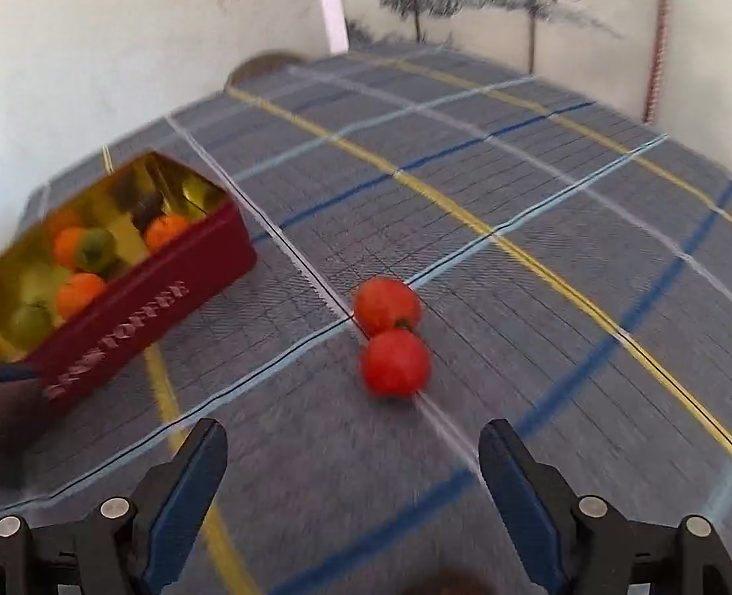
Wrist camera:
camera proximity the white wall at (57, 33) vs the surface at (349, 331) = the surface at (349, 331)
viewer distance to the cloth at (299, 441) = 7 in
point-to-point distance the white wall at (57, 33)–the cloth at (299, 441) = 72 in
farther of the surface at (170, 6) and the surface at (241, 113) = the surface at (170, 6)
depth at the surface at (193, 173) = 10 in
Euclidean the surface at (170, 6)–the surface at (210, 24) = 8 in
